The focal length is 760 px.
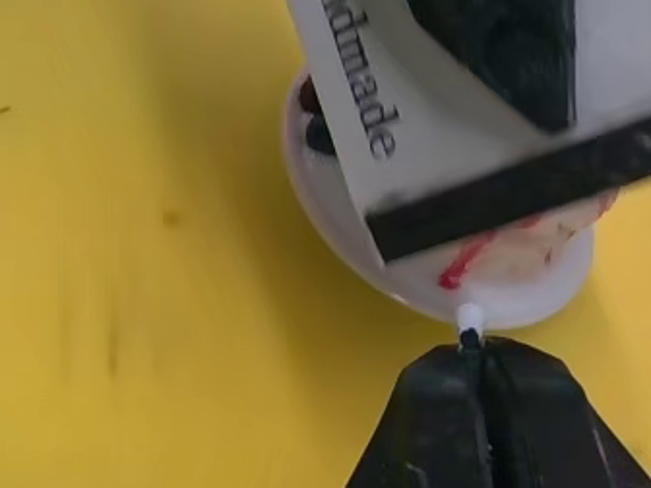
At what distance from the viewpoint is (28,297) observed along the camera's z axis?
197 mm

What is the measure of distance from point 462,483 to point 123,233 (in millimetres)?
166

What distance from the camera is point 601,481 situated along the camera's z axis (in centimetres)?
6.4

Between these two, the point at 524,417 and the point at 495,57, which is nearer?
the point at 524,417

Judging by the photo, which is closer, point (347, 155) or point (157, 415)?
point (347, 155)

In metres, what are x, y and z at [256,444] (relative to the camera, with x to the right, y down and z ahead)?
(-0.018, 0.053, 0.199)

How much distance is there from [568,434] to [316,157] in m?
0.176

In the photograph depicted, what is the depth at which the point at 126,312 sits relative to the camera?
0.204 metres

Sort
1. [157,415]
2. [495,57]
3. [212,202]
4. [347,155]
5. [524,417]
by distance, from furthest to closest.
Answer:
[212,202] > [157,415] > [347,155] > [495,57] > [524,417]

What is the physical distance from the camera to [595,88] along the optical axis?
0.121 meters

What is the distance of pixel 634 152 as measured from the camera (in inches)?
4.72

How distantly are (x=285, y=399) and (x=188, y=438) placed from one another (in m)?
0.029

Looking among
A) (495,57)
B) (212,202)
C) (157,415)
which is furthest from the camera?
(212,202)

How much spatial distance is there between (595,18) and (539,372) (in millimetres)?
68

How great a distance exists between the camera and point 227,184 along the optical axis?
236 mm

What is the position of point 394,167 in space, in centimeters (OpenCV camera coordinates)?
(1.3, -1.4, 14.2)

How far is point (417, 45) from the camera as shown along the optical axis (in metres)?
0.137

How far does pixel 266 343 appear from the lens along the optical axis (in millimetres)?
214

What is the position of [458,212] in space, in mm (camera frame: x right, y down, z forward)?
(24, -6, 137)

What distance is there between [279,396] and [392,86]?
100 mm

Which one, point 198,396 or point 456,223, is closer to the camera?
point 456,223

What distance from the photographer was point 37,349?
19.1 cm

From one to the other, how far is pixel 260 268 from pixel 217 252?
13 mm
